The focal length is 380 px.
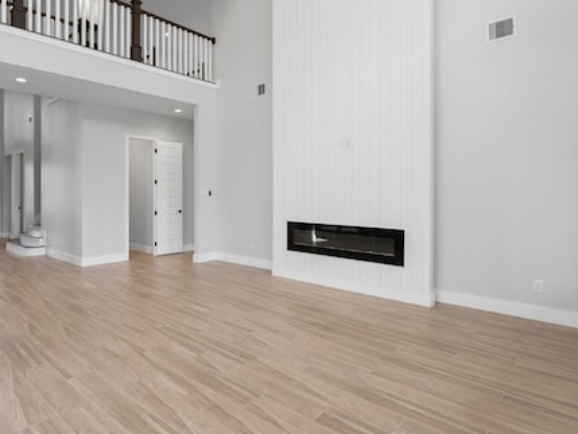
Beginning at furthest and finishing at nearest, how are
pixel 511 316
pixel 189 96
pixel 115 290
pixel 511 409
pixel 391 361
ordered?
pixel 189 96 > pixel 115 290 > pixel 511 316 > pixel 391 361 > pixel 511 409

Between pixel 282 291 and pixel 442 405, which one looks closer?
pixel 442 405

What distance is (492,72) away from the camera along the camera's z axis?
3.94m

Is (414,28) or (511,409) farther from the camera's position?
(414,28)

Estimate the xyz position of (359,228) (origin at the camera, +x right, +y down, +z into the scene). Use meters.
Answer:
(0.83, 0.13, 4.74)

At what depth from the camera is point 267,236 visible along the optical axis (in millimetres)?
6155

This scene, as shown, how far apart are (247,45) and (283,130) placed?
1950mm

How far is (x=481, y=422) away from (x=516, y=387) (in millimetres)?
564

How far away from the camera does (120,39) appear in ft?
17.1

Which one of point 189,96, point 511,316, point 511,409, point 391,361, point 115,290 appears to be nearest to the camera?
point 511,409

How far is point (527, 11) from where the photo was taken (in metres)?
3.73

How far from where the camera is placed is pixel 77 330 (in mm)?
3324

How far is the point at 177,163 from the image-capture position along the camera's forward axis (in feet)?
24.7

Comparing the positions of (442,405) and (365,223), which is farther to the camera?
(365,223)

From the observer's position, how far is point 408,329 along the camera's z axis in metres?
3.59

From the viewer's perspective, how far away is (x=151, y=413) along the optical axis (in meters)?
2.15

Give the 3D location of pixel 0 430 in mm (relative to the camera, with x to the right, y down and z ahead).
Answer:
(-1473, 1083, 1924)

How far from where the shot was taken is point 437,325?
3.70m

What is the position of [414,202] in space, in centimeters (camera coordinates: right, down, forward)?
(136, -17, 434)

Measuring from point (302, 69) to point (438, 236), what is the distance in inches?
109

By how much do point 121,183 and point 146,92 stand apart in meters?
1.95

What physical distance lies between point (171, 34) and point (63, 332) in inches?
190

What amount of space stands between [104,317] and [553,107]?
4700 mm
